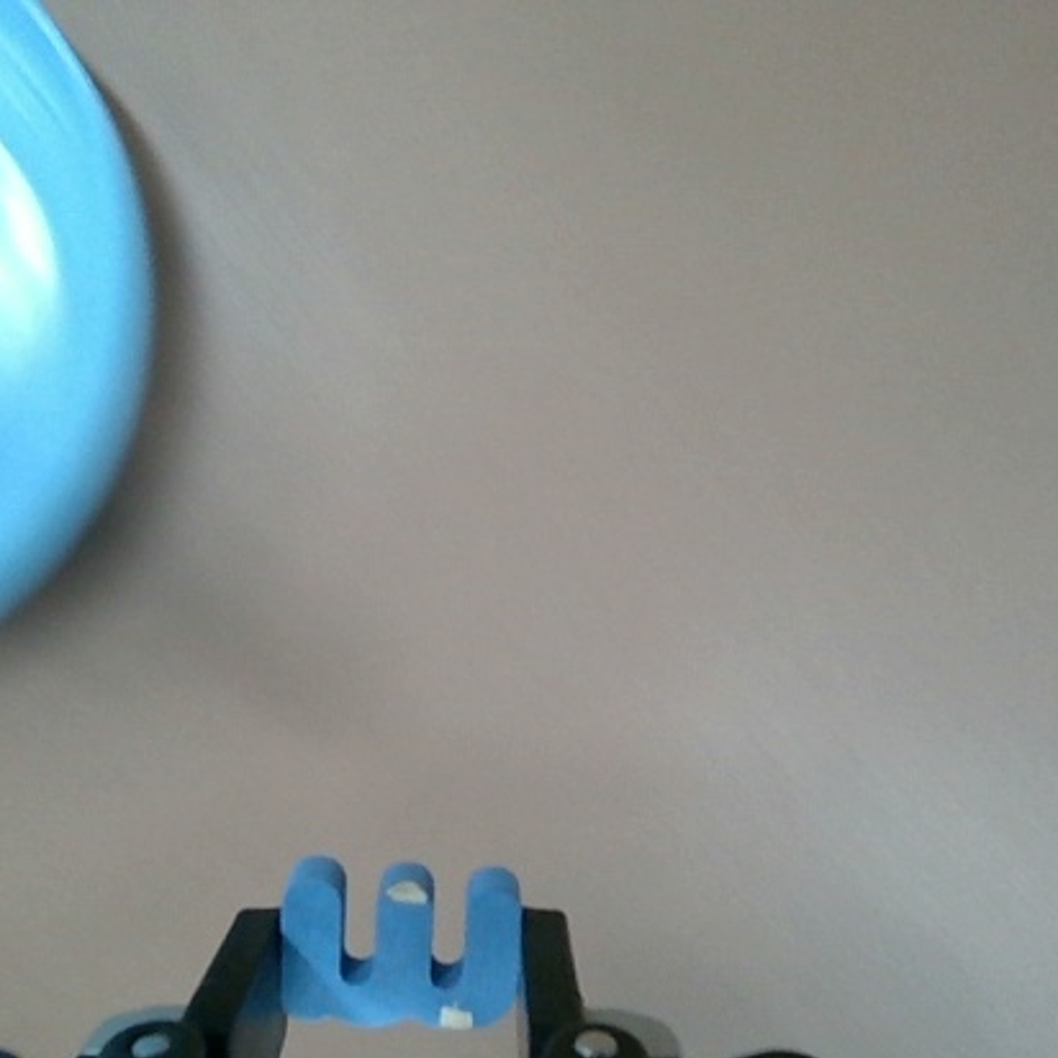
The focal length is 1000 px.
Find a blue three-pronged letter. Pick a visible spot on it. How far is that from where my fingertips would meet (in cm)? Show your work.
Where the fingertips would meet: pixel (397, 1003), depth ≈ 16.4 cm
Blue three-pronged letter: pixel (396, 941), depth ≈ 14.4 cm
Forward = object depth - fingertip depth = 14.4 - 16.4 = -2.0 cm
Right of the fingertips ≈ 0.1 cm
Down from the fingertips ≈ -1.7 cm
Straight-line distance = √(forward² + right² + down²) = √((-2.0)² + 0.1² + (-1.7)²) = 2.6 cm
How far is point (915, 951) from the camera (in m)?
0.27
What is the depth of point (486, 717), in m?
0.27
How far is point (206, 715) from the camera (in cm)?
27.0
